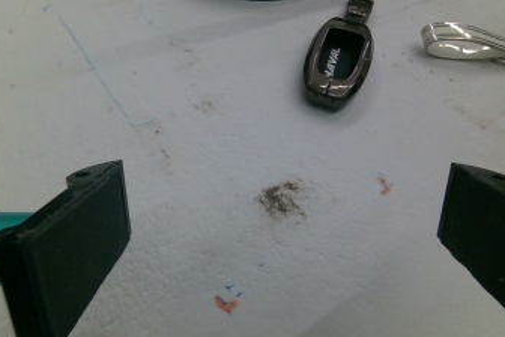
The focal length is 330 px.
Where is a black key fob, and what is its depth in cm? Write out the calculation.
Pixel: (340, 50)
Edge pixels: (313, 42), (370, 61)
Size in the image = sqrt((370 - 313)^2 + (61 - 42)^2) = 60 px
True size: about 3.9 cm
Distance = focal length * true size / size in the image = 330 * 3.9 / 60 = 21.4 cm
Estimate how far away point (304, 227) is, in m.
0.153
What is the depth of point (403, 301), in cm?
13.6
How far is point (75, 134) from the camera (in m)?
0.174
